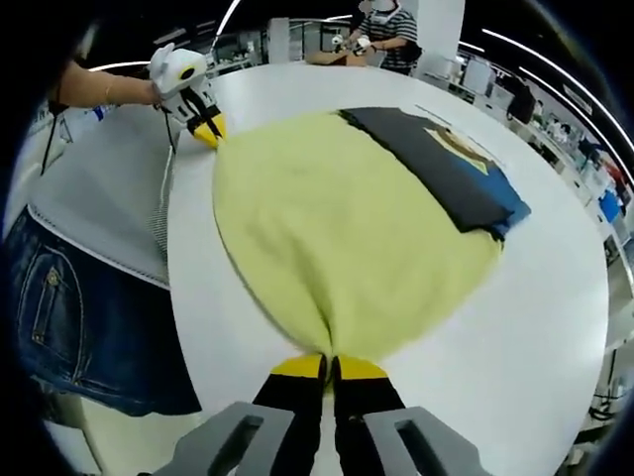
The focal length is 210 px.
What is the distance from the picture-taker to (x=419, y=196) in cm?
19.5

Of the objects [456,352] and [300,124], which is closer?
[456,352]

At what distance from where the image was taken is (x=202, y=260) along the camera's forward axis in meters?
0.152

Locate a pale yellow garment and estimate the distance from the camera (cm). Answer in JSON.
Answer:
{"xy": [347, 238], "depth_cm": 16.0}

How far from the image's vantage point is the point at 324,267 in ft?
0.467

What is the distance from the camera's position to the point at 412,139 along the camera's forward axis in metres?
0.263

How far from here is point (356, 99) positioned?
386 millimetres

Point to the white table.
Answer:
(554, 326)

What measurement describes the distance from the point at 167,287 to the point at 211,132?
0.750ft

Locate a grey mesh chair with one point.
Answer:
(100, 199)

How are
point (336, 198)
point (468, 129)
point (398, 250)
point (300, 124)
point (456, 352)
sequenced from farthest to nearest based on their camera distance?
point (468, 129) > point (300, 124) > point (336, 198) > point (398, 250) > point (456, 352)

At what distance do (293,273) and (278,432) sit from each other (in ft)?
0.354

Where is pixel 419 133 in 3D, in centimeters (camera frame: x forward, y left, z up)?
(28.0, -15.6, 20.4)

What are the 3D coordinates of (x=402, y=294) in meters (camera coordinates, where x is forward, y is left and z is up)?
(0.137, -0.053, -0.026)

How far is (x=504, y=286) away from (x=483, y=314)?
0.149 feet

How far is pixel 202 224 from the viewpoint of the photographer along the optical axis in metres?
0.173

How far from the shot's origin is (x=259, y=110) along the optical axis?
335mm

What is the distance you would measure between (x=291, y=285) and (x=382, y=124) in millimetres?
299

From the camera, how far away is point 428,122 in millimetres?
318

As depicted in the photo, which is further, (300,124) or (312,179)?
(300,124)
